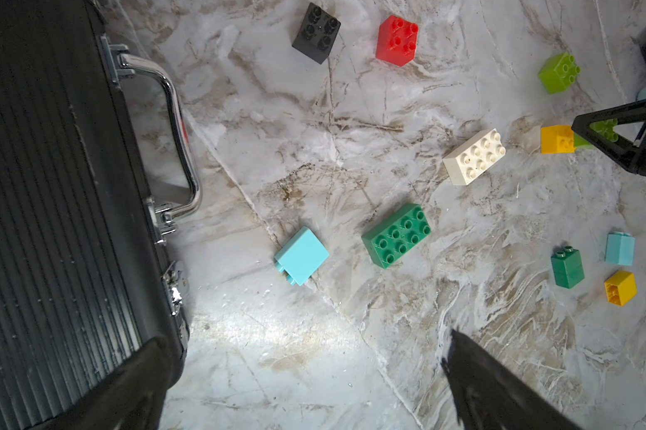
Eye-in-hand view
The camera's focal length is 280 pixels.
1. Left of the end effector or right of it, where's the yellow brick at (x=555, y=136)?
The answer is right.
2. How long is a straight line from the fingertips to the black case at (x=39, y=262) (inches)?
The fingertips are 6.2 in from the black case at (x=39, y=262).
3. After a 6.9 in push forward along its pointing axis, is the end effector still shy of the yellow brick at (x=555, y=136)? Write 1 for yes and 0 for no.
1
